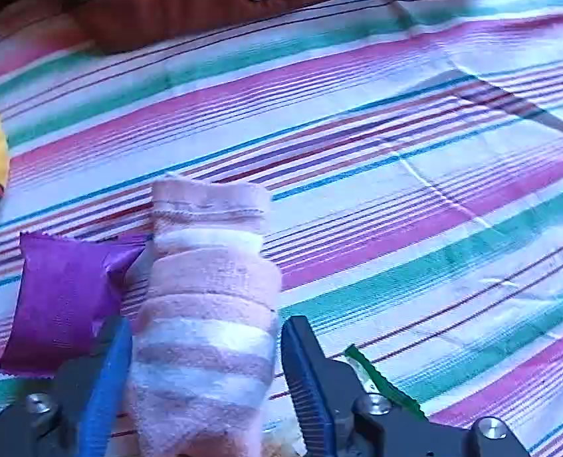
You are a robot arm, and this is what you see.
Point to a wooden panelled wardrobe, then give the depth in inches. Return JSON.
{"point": null, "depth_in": null}
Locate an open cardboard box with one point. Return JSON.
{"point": null}
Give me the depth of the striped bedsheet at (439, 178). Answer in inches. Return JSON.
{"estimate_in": 7.1}
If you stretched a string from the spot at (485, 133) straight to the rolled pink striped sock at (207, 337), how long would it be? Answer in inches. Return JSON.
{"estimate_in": 6.7}
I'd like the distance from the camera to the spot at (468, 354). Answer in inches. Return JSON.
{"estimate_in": 6.0}
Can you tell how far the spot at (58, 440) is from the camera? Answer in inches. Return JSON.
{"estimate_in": 2.4}
